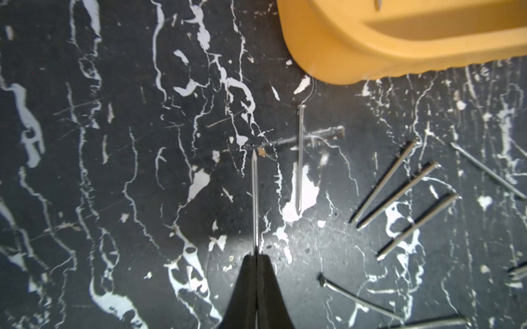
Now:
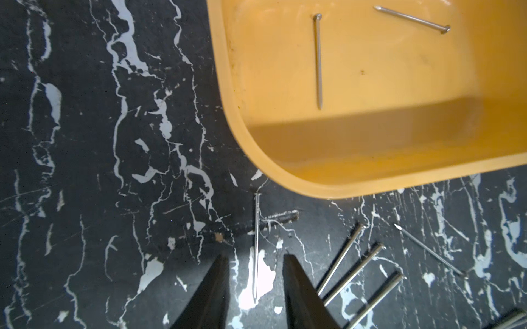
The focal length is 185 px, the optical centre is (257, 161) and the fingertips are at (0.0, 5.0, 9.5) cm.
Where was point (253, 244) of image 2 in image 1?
[297, 159]
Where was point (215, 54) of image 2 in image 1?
out of view
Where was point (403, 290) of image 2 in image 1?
[454, 212]
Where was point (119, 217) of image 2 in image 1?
[165, 130]
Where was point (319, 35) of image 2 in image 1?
out of view
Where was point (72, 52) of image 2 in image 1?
out of view
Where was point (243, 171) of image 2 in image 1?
[285, 84]
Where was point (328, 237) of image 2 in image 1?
[375, 155]
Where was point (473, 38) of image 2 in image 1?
out of view
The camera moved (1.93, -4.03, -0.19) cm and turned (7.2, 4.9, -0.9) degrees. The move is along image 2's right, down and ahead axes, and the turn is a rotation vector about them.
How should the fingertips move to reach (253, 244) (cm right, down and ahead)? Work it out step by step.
In image 1: (297, 159)
Lens distortion: small, but non-square pixels can throw off triangulation
Depth by eye ≈ 13.3 cm
Right of the camera ≈ -0.3 cm
Down from the camera ≈ 5.6 cm
Offset = (right, down, depth) - fingertips = (-0.3, 5.6, 13.3) - (0.0, 5.0, 9.5) = (-0.3, 0.6, 3.8) cm
Between the fingers? no
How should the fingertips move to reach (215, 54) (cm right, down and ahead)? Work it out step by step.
In image 1: out of view, so can't triangulate
Depth by eye ≈ 7.5 cm
Right of the camera ≈ -1.7 cm
Down from the camera ≈ -4.1 cm
Offset = (right, down, depth) - fingertips = (-1.7, -4.1, 7.5) - (0.0, 5.0, 9.5) = (-1.7, -9.1, -2.0) cm
Between the fingers? no
